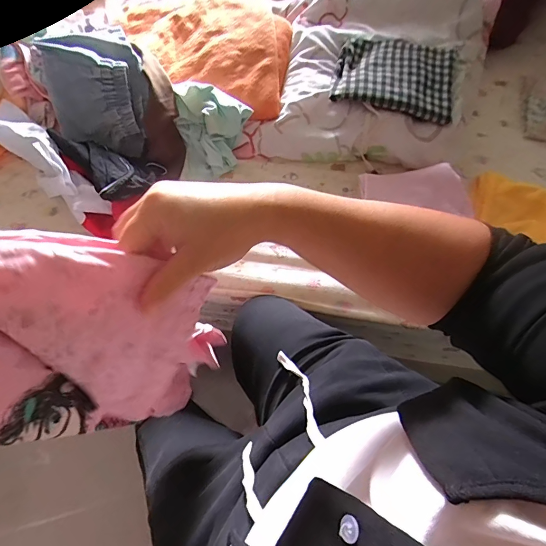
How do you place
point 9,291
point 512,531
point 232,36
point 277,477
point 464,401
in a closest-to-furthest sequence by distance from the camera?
point 512,531, point 9,291, point 464,401, point 277,477, point 232,36

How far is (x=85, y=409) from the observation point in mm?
300

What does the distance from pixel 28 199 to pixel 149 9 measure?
0.490 meters

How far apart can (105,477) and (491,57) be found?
6.420ft

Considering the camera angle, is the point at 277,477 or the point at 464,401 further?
the point at 277,477

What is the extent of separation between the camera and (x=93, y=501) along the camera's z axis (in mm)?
1549

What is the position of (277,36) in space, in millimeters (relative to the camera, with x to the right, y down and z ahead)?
(9, -494, 783)

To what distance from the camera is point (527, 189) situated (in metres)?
0.676

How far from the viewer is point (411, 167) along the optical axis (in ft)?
2.387

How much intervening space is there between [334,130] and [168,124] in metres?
0.309

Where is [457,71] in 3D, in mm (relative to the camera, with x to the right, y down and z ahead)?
(355, -387, 721)

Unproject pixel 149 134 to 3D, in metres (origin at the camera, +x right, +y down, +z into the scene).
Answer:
(-0.231, -0.259, 0.703)

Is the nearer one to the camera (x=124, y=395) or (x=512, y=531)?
(x=512, y=531)

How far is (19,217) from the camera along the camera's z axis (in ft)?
2.320

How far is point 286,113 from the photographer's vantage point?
2.352 ft

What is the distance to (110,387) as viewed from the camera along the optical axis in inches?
11.06

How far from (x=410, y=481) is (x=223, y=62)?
770 mm

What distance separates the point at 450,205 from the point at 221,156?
0.432 meters

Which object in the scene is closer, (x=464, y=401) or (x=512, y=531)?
(x=512, y=531)

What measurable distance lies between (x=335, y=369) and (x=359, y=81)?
52.8 cm

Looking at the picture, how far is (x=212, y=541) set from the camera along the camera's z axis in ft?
1.255

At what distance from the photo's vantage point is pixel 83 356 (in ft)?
0.826

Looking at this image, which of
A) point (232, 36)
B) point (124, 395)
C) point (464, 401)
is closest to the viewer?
point (464, 401)
